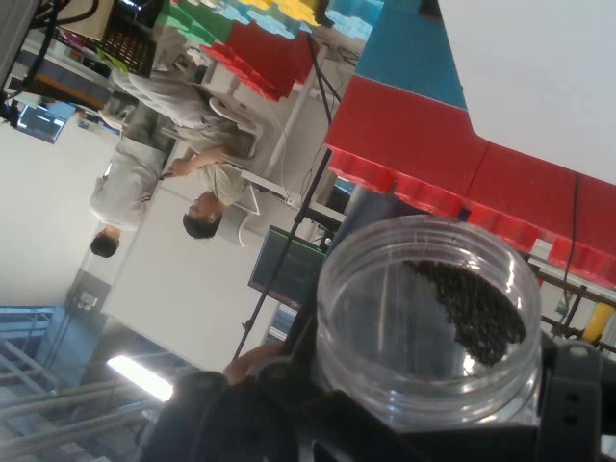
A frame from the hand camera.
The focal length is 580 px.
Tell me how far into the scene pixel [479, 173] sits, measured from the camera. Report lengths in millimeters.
Approx. 1003 millimeters
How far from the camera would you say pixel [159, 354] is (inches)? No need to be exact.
Approx. 209 inches
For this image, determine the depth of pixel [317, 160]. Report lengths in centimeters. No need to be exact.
Approx. 282 centimeters
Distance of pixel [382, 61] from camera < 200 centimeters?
Yep
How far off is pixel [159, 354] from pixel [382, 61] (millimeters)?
Approx. 4717 millimeters
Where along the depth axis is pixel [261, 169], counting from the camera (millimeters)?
Approx. 2843 millimeters
